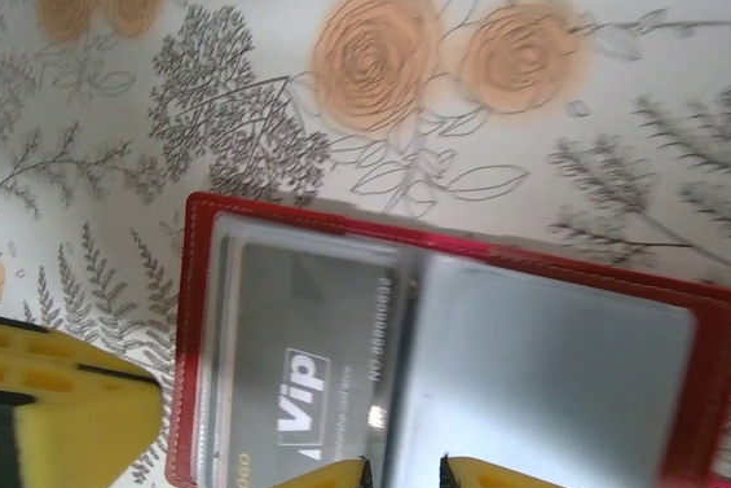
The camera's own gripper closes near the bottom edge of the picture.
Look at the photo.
To reach the red cover located at (723, 311), the hand has to go right.
From the current fingertip position, the grey VIP card located at (309, 324) is reached by moving 1.1 inches left, 0.1 inches up and 2.2 inches forward.
The forward offset of the red cover located at (723, 311) from the gripper's fingertips along the gripper's pointing direction is 1.0 inches.
In the wrist view, the vertical jog that puts the tool tip in line with the red cover located at (723, 311) is 0.9 inches up.
